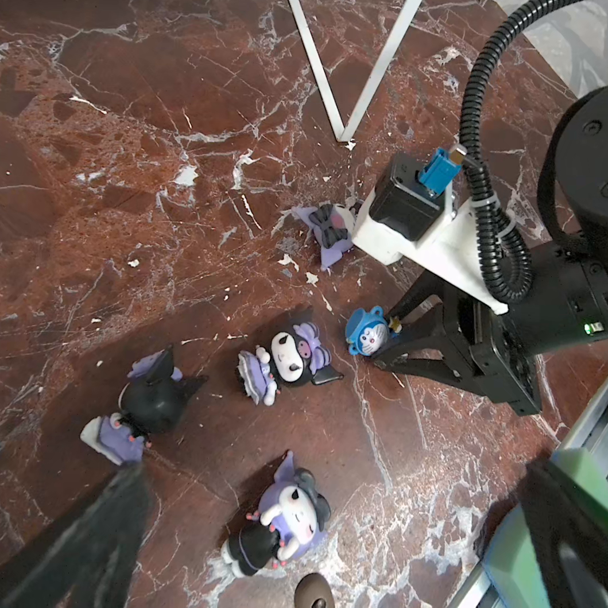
Is the breadth of the blue-headed toy at (370, 331) smaller than 0.6 inches?
no

What is the depth value of the blue-headed toy at (370, 331)?
10.9 inches

What depth does the camera see the purple toy at (286, 527) at?
8.2 inches

